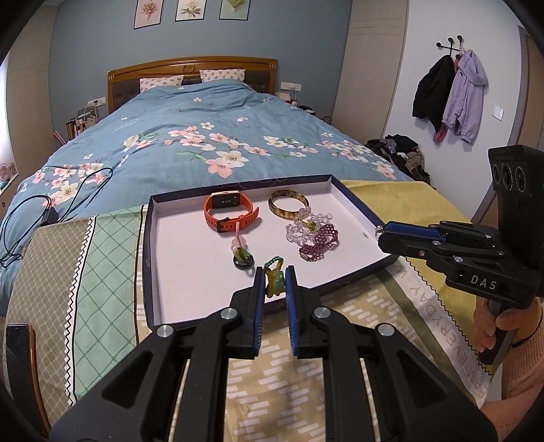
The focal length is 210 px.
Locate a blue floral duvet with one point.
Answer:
[210, 136]

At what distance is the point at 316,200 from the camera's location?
344 mm

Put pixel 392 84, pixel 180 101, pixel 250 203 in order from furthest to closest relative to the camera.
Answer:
pixel 392 84
pixel 180 101
pixel 250 203

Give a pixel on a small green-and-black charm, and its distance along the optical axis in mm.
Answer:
(242, 260), 218 mm

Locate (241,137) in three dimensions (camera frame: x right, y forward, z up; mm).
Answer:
(-132, 804, 333)

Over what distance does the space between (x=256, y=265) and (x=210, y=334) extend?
0.532ft

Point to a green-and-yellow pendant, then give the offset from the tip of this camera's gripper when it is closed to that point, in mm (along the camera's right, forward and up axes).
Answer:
[275, 280], offset (1, -8, -2)

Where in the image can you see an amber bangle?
[288,202]

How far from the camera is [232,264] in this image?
22.5 centimetres

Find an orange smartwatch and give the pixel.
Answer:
[229,211]

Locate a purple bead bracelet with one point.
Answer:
(319, 244)

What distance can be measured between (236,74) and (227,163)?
164.8 cm

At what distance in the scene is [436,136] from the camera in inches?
46.83

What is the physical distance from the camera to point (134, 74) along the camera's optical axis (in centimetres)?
133.2

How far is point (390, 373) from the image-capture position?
45 mm

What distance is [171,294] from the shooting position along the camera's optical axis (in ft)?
0.600

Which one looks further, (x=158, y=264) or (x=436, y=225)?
(x=158, y=264)

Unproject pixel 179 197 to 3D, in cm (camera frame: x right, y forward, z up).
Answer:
(-13.2, 27.1, 3.2)

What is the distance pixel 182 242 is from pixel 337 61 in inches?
109.43

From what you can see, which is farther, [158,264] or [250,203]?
[250,203]

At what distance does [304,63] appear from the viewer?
1.908 metres

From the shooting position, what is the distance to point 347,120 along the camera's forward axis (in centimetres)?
221.0

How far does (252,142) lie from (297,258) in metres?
0.656
